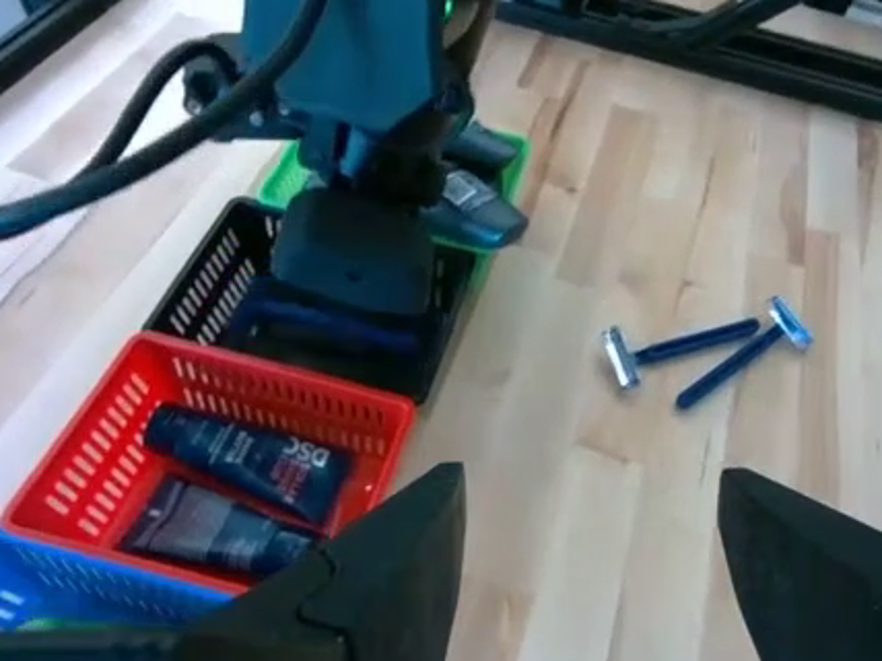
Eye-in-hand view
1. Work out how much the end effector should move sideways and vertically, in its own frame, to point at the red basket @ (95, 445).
23.8cm to the left, then 9.5cm down.
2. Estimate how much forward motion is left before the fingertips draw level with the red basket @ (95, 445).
About 21.4cm.
